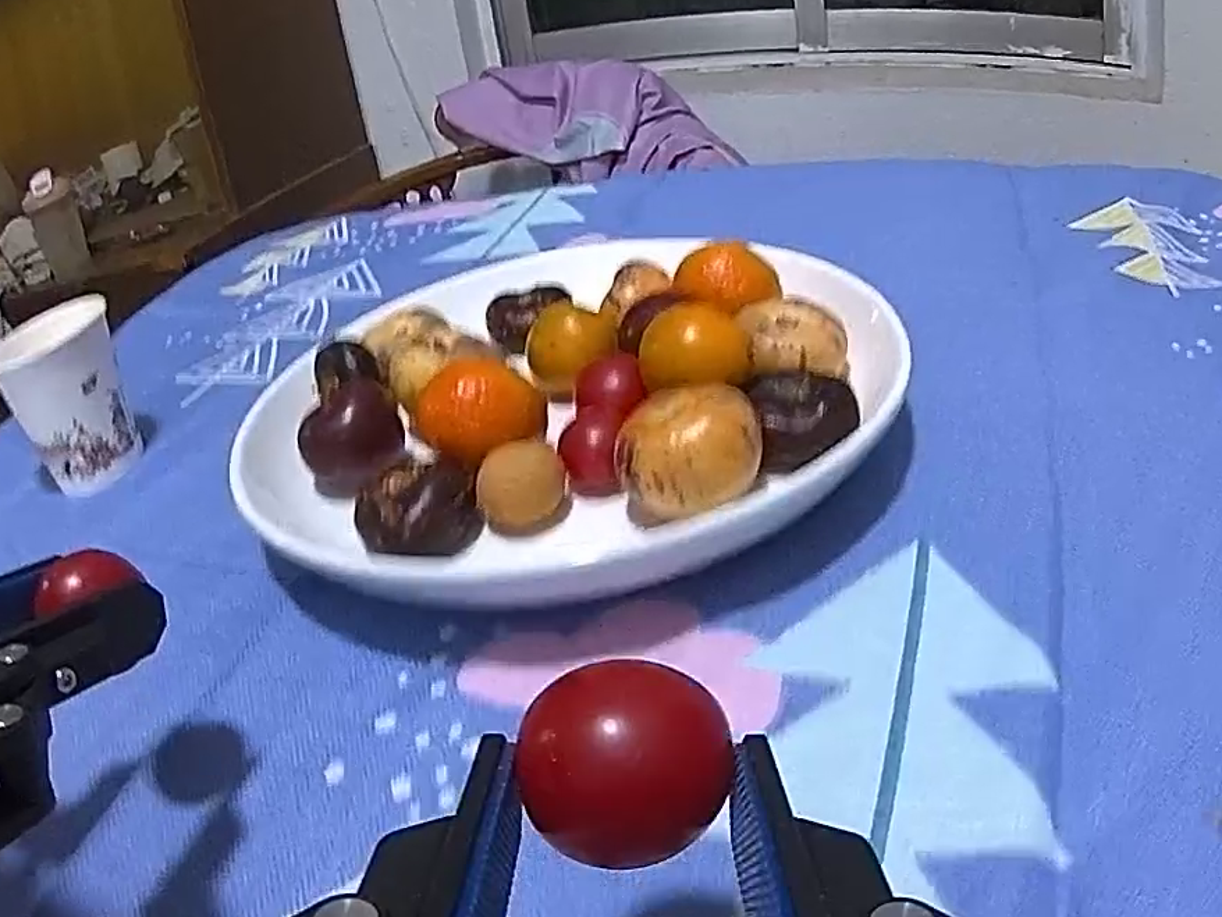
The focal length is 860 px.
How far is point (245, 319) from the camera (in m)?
0.532
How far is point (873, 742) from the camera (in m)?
0.205
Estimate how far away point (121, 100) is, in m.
1.191
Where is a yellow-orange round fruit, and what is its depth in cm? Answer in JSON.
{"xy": [695, 345], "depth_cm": 28.0}
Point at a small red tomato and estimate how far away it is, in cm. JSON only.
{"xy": [625, 747], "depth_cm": 11.0}
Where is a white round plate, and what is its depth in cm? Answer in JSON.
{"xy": [594, 553], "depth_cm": 21.6}
